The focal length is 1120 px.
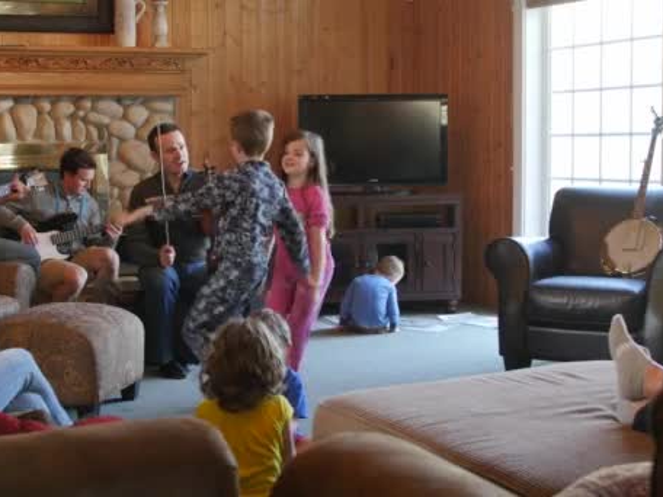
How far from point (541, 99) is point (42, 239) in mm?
3248

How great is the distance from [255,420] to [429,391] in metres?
0.66

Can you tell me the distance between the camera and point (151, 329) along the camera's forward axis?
5.15 m

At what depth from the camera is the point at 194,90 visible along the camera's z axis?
7214 millimetres

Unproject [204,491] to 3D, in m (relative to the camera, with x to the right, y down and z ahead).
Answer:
(-0.17, 0.32, 1.47)

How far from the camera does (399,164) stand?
23.7ft

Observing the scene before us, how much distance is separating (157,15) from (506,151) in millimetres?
2340

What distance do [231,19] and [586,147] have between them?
244 cm

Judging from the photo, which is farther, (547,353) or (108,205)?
(108,205)

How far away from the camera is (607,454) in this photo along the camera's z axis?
2467mm

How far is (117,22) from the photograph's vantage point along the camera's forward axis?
265 inches

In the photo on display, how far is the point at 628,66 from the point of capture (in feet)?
20.8

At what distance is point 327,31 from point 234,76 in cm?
76

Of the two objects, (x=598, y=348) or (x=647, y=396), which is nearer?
(x=647, y=396)

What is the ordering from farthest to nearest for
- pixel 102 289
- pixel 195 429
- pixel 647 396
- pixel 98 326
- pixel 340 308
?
pixel 340 308 → pixel 102 289 → pixel 98 326 → pixel 647 396 → pixel 195 429

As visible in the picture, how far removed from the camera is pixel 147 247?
530 cm

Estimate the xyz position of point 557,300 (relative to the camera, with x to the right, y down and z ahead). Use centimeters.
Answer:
(98, 22, 488)

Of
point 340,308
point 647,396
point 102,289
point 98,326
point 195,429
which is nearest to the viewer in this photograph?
point 195,429

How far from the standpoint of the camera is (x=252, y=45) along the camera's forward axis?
291 inches

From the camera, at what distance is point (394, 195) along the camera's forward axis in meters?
7.08

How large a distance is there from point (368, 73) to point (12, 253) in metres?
3.50

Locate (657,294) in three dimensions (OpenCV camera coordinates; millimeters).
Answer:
(1358, 191, 4685)

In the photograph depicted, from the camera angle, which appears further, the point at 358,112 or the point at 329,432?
the point at 358,112
